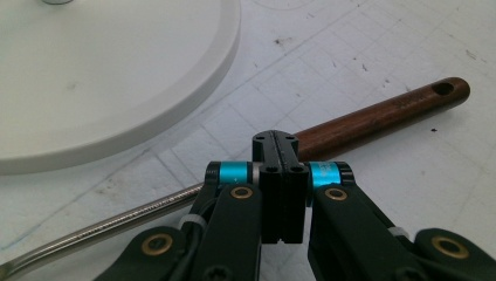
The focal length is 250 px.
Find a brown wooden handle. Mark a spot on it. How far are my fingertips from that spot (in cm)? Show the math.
Where the fingertips would meet: at (269, 157), depth ≈ 11.4 cm
Brown wooden handle: at (338, 136), depth ≈ 11.7 cm
Forward = object depth − fingertip depth = 11.7 − 11.4 = 0.3 cm
Right of the fingertips ≈ 3.2 cm
Down from the fingertips ≈ -0.9 cm
Distance = √(forward² + right² + down²) = √(0.3² + 3.2² + (-0.9)²) = 3.3 cm
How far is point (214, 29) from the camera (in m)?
0.151
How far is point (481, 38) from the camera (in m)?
0.201
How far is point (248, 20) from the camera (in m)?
0.174
